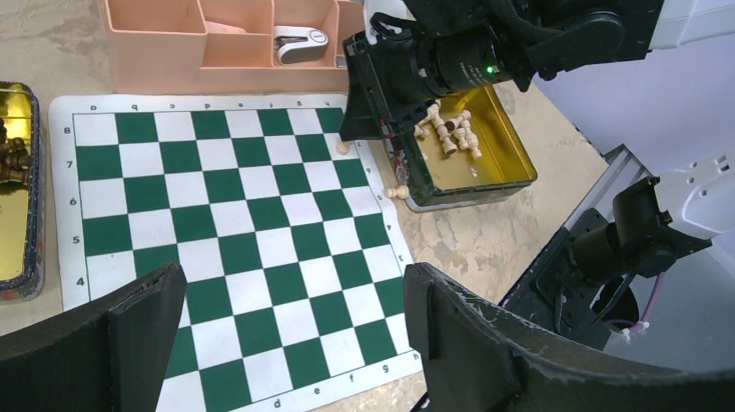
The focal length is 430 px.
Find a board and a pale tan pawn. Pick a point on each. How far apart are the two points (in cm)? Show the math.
Board: pixel (207, 183), depth ≈ 42.6 cm
Pale tan pawn: pixel (399, 191), depth ≈ 50.4 cm
Difference across the image ≈ 20.3 cm
Depth difference = 50.4 - 42.6 = 7.8 cm
Distance = √(difference across the image² + depth difference²) = √(20.3² + 7.8²) = 21.7 cm
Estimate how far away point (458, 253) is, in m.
0.505
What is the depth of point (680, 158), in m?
0.685
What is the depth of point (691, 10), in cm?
26.0
